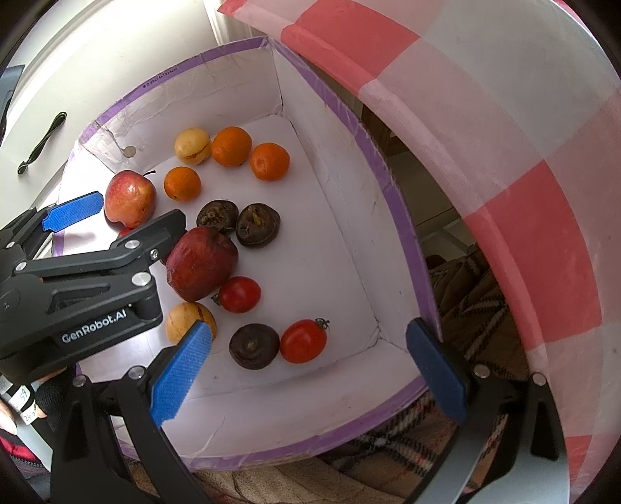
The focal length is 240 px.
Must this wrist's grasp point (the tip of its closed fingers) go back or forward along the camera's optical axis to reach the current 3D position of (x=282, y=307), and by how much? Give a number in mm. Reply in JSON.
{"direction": "forward", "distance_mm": 87}

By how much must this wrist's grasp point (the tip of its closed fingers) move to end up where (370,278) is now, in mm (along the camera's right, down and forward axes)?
(49, -17, 66)

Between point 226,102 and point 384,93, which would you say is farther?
point 226,102

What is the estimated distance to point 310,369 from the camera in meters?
0.21

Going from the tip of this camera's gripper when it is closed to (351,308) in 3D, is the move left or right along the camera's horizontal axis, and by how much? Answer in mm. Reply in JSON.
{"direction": "right", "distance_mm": 38}

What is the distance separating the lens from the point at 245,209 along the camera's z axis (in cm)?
21.4

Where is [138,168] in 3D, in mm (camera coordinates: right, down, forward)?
(-223, -113, 237)

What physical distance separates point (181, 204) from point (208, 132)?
9.5cm

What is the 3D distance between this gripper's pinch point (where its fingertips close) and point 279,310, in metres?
0.09

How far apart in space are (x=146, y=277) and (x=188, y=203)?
176mm

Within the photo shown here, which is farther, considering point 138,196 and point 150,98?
point 138,196

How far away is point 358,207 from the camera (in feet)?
0.54

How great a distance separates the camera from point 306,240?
0.23 meters

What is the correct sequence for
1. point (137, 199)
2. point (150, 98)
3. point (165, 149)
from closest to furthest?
point (150, 98) → point (137, 199) → point (165, 149)

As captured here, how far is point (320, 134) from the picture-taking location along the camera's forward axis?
0.18m

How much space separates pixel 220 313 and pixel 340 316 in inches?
4.51

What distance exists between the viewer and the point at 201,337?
0.10m

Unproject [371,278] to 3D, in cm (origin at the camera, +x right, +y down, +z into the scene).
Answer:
(5.1, 1.9, 19.0)

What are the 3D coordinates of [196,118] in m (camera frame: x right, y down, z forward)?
(-0.128, -0.156, 0.216)

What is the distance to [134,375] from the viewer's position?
0.06 meters

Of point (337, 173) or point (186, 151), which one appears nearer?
point (337, 173)

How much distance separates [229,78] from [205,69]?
2.8 cm

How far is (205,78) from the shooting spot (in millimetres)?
175

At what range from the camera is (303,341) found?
197 millimetres

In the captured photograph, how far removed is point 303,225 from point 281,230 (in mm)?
22

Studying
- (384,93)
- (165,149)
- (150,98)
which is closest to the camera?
(384,93)

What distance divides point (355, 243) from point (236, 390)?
18.3 centimetres
